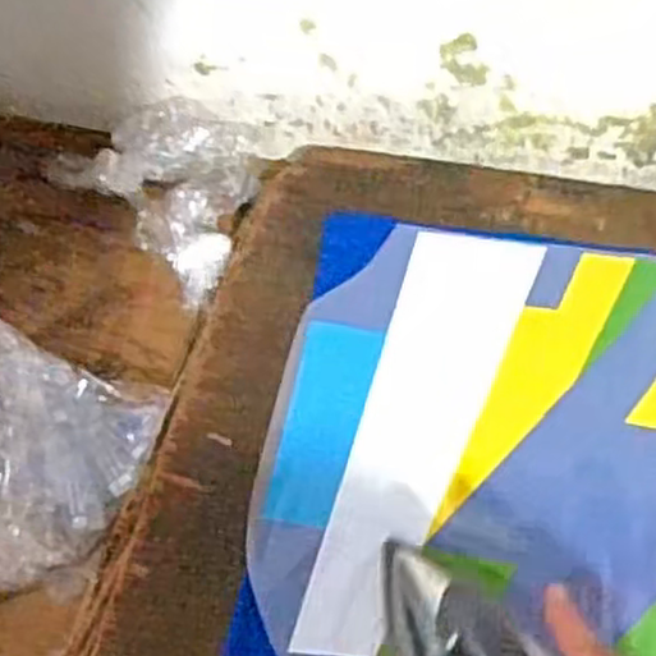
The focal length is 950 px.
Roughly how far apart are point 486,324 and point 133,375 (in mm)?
273

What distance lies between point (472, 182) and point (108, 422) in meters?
0.35

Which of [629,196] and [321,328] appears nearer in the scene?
[321,328]

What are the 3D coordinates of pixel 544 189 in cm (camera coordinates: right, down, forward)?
(17.2, -10.9, 78.3)

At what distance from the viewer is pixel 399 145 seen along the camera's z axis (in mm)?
813

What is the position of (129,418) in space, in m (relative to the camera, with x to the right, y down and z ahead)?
(-0.150, 0.069, 0.702)

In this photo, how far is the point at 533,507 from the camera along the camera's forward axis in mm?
636

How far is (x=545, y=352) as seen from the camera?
0.69m

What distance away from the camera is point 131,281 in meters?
0.79

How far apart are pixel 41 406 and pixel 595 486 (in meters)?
0.41

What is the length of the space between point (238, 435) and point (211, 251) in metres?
0.16

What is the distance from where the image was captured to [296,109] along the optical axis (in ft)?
2.65

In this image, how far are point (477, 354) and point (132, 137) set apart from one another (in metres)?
0.34

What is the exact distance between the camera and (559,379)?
68.3 cm

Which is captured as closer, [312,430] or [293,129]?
[312,430]

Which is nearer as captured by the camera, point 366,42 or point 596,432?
point 596,432

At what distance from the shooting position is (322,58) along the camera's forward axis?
2.495 ft

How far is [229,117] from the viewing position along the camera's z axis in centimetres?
82.5

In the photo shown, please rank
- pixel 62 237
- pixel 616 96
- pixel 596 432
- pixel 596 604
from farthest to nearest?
pixel 62 237 → pixel 616 96 → pixel 596 432 → pixel 596 604

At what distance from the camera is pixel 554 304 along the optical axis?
0.71m

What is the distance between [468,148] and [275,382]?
0.884 feet

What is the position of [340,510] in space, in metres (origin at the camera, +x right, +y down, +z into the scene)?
(0.008, 0.124, 0.635)

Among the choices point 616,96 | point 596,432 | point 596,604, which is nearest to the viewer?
point 596,604
